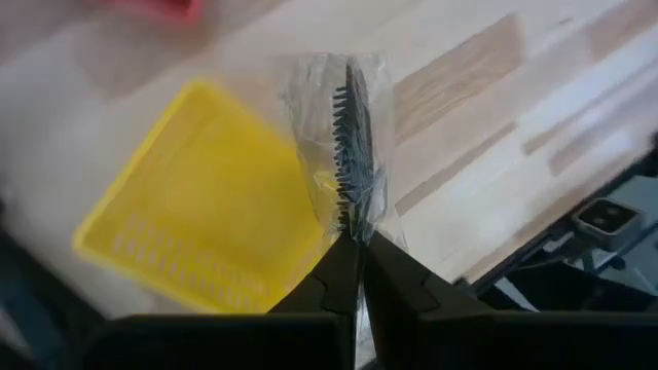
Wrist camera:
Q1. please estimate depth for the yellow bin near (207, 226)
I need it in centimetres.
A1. I'd estimate 24.1 centimetres.

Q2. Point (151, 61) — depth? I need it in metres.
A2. Depth: 0.204 metres.

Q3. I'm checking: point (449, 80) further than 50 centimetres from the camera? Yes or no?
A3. no

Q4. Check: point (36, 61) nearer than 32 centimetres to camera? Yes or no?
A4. yes

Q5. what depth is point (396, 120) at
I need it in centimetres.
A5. Maybe 26.9 centimetres.

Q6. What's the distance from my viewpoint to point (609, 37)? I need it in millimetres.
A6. Somewhere near 321 millimetres.

